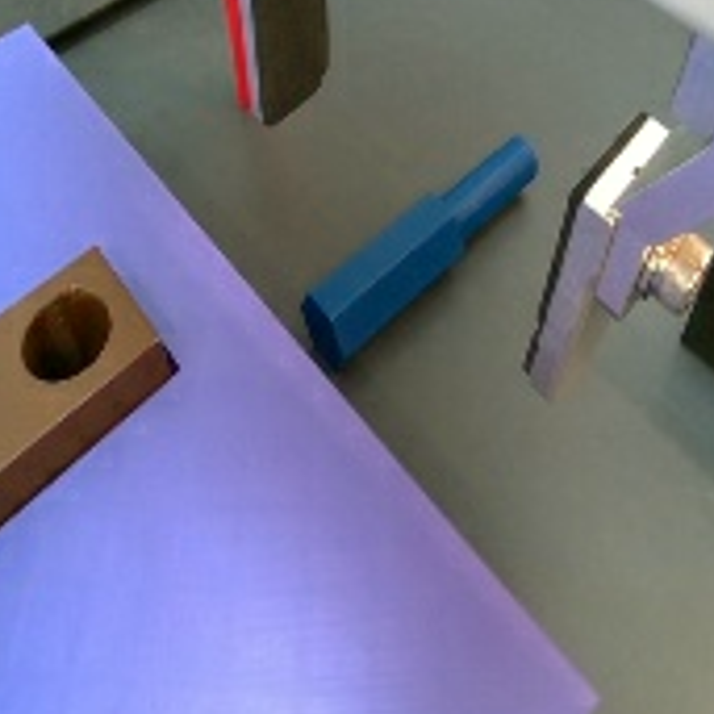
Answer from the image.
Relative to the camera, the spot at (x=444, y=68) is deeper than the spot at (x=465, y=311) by 0.07m.
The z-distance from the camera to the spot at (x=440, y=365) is 0.22m.
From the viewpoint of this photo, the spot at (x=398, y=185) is 0.26m away.
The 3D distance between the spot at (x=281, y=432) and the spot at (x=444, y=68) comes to 0.20m.
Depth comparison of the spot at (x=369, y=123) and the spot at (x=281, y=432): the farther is the spot at (x=369, y=123).
